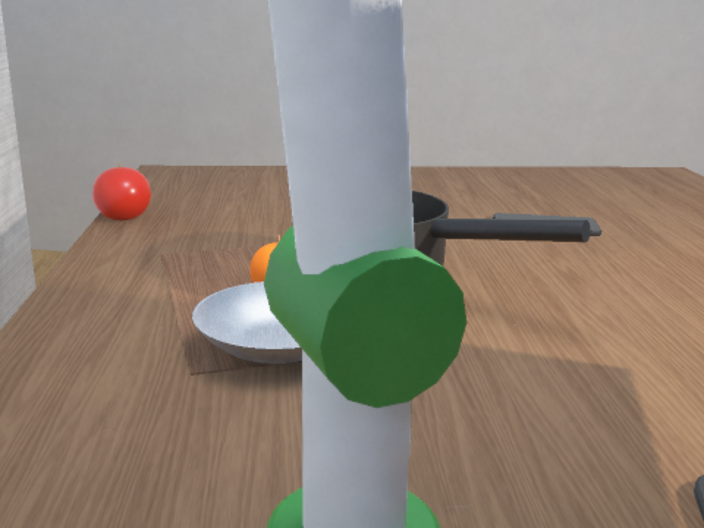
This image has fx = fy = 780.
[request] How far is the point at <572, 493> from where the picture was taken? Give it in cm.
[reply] roughly 55.1 cm
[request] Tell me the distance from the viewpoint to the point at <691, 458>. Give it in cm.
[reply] roughly 59.6 cm
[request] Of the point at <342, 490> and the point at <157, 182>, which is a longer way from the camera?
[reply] the point at <157, 182>
